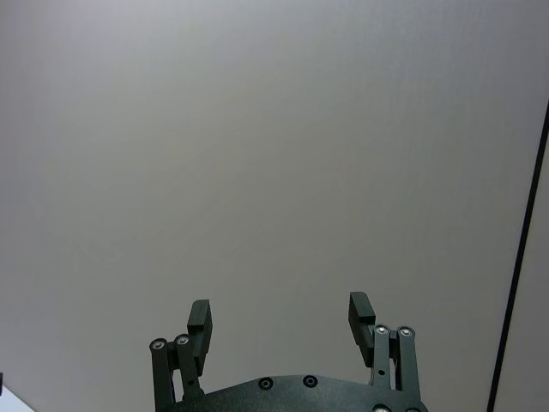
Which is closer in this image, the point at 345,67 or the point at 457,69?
the point at 457,69

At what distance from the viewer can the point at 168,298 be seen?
0.42 m

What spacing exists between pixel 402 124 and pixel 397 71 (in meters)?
0.05

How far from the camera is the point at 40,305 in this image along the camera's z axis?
0.55 m

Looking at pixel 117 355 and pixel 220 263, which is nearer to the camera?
pixel 220 263

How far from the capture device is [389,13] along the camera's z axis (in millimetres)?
315

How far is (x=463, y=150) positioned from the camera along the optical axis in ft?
0.92

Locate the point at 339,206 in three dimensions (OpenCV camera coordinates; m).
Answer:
(0.064, 0.000, 0.327)

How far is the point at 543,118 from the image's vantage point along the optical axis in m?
0.26

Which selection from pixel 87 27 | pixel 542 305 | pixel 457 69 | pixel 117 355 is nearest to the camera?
pixel 542 305

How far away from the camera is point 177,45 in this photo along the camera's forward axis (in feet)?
1.46

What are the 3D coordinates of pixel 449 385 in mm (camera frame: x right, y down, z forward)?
(143, 145, 271)

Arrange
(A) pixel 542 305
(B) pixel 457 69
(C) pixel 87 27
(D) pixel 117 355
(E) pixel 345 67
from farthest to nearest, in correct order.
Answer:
(C) pixel 87 27 > (D) pixel 117 355 > (E) pixel 345 67 > (B) pixel 457 69 > (A) pixel 542 305

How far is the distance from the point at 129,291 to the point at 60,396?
0.711 feet

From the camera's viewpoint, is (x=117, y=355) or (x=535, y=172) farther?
(x=117, y=355)

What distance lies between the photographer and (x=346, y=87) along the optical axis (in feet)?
1.09

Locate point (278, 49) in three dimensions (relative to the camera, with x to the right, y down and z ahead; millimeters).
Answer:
(6, -173, 371)

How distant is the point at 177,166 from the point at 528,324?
386 mm

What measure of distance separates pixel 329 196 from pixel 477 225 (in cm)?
12.8

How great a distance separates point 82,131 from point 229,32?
0.29 meters

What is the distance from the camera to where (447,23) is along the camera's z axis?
292mm

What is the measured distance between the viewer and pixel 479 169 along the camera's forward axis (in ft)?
0.90

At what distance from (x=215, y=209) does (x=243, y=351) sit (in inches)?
6.31
